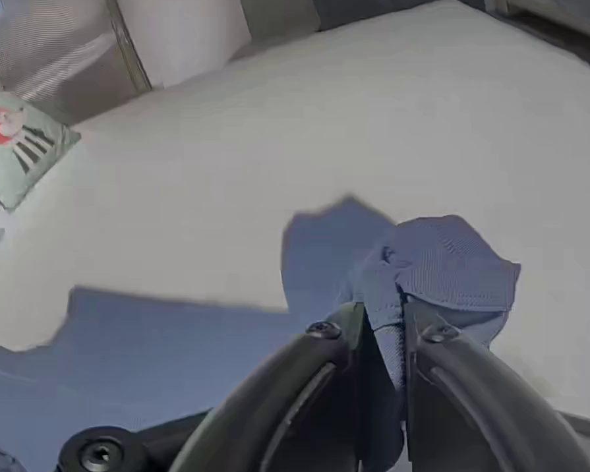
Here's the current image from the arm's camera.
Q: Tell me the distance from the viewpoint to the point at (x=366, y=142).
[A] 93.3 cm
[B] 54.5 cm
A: [B]
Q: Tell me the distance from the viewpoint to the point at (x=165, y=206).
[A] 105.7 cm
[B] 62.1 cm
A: [B]
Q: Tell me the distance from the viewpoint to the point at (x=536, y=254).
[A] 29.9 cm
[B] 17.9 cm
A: [A]
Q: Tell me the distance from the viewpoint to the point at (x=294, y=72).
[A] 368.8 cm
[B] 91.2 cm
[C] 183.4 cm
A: [B]
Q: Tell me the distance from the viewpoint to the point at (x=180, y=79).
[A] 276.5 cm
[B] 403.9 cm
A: [A]
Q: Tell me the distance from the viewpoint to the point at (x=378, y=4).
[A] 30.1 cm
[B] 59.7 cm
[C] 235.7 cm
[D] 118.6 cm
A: [C]
